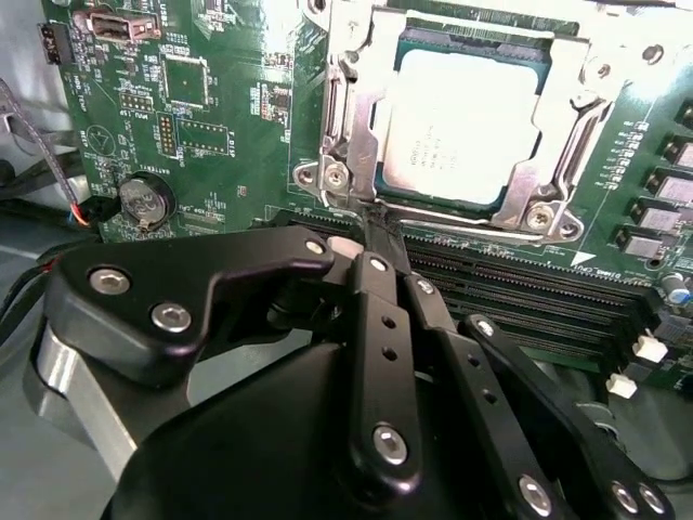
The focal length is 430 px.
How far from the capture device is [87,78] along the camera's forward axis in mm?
155

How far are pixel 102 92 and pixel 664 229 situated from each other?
0.651ft

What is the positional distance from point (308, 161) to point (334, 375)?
0.301 ft

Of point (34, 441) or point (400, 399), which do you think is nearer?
point (400, 399)

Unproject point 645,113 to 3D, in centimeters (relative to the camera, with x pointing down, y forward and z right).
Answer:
(-4.1, 12.3, 8.7)

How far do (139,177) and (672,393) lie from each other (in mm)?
236

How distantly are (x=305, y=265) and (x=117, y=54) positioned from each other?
4.28 inches

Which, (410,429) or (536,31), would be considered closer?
(410,429)

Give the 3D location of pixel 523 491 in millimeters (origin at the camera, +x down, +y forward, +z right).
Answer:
(36, 65, 27)

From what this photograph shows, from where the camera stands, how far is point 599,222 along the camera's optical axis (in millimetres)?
143

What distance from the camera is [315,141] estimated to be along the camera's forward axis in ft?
0.49

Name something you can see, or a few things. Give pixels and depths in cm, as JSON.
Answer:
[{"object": "green motherboard", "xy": [206, 120], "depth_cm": 15.4}, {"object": "cpu cover", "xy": [494, 200], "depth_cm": 14.0}]

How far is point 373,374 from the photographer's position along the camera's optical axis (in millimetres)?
76

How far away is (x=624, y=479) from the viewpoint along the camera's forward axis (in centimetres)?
8.1

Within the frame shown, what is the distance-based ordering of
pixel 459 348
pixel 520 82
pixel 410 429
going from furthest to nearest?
1. pixel 520 82
2. pixel 459 348
3. pixel 410 429

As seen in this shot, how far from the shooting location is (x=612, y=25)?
112 millimetres

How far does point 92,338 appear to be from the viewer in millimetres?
69

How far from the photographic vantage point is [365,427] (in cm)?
6.5
